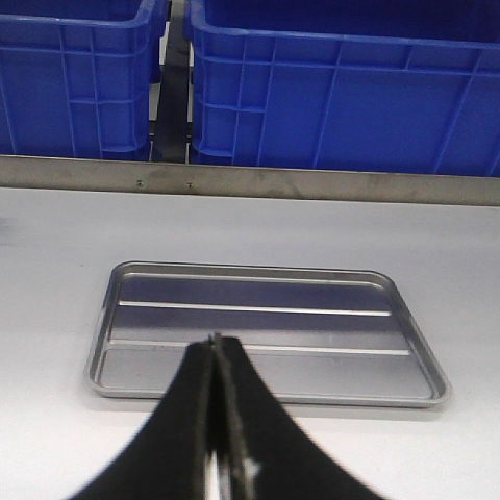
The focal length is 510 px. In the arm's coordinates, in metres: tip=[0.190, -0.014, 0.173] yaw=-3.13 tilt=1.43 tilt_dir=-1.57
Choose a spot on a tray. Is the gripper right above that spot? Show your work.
Tray: at (331, 338)
Where the gripper would land: below the picture
Offset right in the picture ≈ 0.093 m
Offset up in the picture ≈ 0.210 m
Picture right, in the arm's axes = (cos(yaw), sin(yaw)) = (cos(-3.13), sin(-3.13)) = (-1.000, -0.012)
Picture up, in the arm's axes = (-sin(yaw), cos(yaw)) = (0.012, -1.000)
Move = offset right · picture right + offset up · picture up = 0.093 · (-1.000, -0.012) + 0.210 · (0.012, -1.000) = (-0.090, -0.211) m
Target = tip + move = (0.190, -0.014) + (-0.090, -0.211) = (0.100, -0.225) m
Length of the move = √((-0.090)² + (-0.211)²) = 0.229 m
Lined up (within 0.02 m)? 0.229 ≥ 0.02, so no
